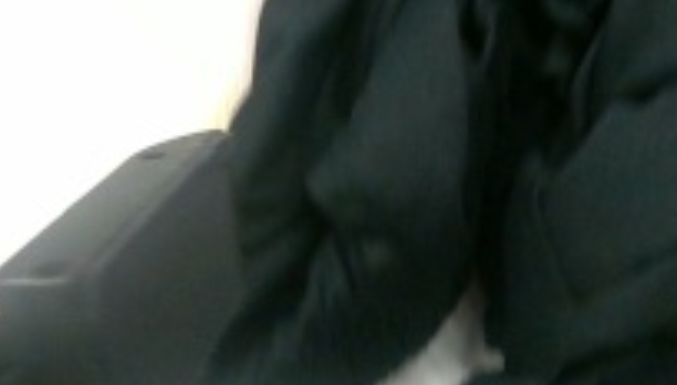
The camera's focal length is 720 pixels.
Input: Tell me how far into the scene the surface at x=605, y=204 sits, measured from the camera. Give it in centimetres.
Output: roughly 11.0 centimetres
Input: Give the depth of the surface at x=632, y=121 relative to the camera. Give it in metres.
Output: roughly 0.110 metres
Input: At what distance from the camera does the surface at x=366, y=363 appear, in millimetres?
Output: roughly 139 millimetres
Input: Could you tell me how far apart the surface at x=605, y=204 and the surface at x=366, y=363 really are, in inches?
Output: roughly 2.2 inches
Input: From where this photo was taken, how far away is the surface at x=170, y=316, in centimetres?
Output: roughly 8.6 centimetres
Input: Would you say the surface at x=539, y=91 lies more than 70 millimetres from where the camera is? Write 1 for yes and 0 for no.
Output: 1
